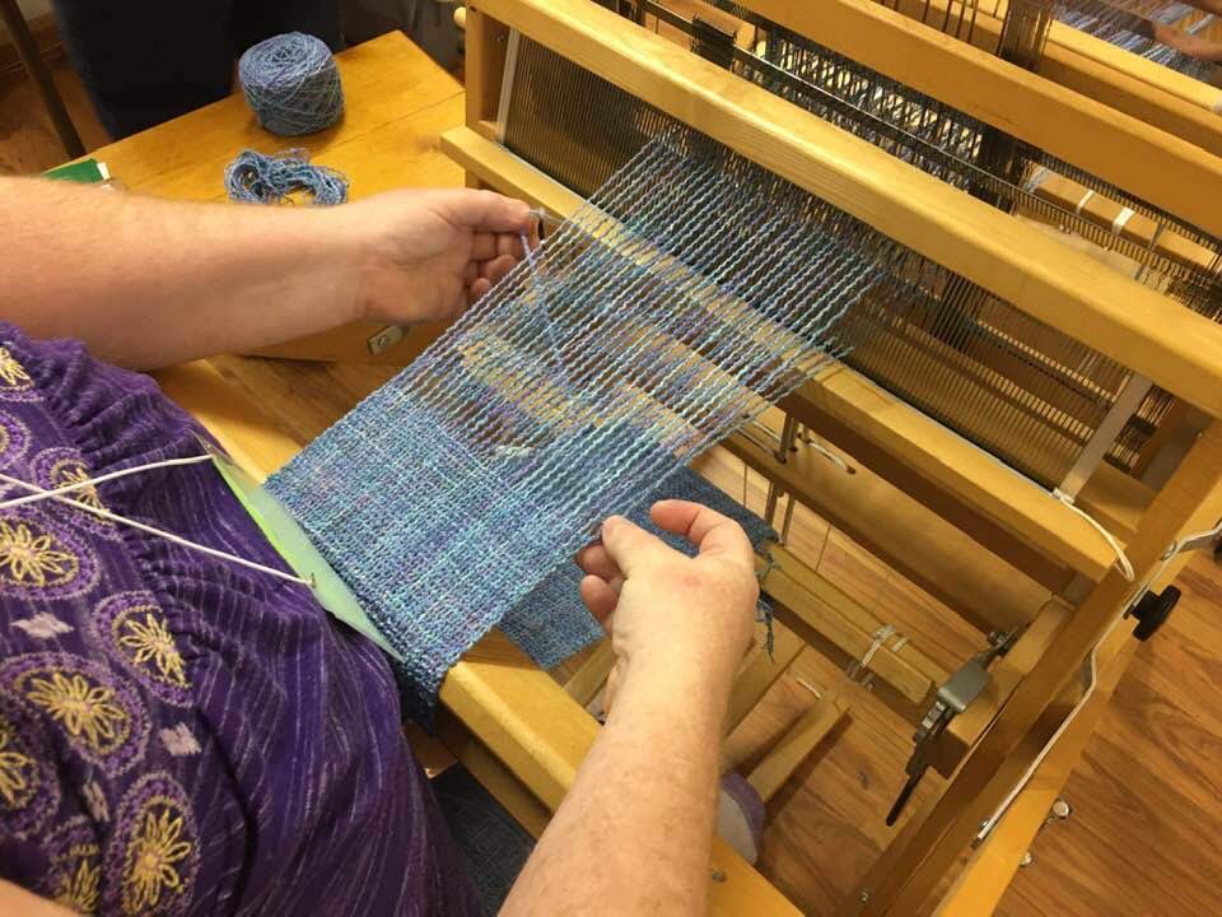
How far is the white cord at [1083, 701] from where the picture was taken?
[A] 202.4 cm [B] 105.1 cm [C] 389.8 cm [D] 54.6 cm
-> B
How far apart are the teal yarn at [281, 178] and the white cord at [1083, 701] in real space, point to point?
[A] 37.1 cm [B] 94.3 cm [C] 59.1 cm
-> B
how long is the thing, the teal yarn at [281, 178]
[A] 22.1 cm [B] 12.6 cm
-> B
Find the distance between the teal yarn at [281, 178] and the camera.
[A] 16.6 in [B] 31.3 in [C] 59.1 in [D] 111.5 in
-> C
